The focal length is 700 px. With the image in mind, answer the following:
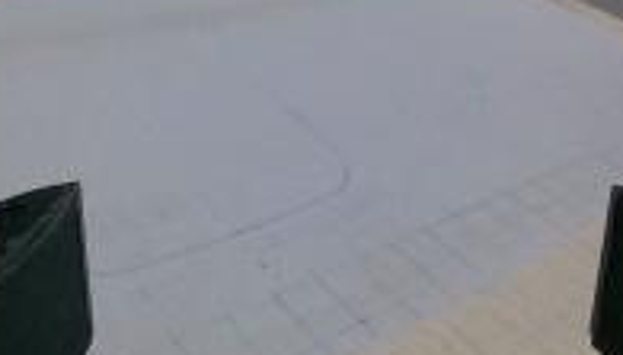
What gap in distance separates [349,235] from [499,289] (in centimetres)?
6.5

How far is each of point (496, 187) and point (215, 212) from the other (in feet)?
0.445

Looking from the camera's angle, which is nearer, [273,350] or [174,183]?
[273,350]

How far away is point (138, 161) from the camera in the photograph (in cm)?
28.1

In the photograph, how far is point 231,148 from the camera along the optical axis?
0.995 ft

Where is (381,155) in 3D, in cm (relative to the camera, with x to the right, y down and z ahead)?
(3.2, -1.0, 32.7)

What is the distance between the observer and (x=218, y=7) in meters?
0.426

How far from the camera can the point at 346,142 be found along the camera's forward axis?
0.329m

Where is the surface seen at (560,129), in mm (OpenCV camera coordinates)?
(136, -26, 388)

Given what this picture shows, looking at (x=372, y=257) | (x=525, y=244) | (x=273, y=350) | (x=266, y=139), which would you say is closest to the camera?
(x=273, y=350)

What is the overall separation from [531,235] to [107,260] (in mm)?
176

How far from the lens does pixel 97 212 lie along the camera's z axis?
25.1 cm

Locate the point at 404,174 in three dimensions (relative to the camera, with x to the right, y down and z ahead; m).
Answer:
(0.041, -0.001, 0.317)

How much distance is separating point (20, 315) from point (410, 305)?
188mm

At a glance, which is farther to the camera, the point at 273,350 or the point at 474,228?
the point at 474,228

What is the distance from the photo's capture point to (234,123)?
32.2 centimetres

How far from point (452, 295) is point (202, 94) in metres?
0.157

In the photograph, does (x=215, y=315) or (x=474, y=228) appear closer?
(x=215, y=315)

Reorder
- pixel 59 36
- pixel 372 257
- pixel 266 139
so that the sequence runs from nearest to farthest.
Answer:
pixel 372 257, pixel 266 139, pixel 59 36

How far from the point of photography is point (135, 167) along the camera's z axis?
277mm

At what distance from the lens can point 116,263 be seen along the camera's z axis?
232 mm

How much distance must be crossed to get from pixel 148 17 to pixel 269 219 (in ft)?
0.598

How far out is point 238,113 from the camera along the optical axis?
33.0 centimetres
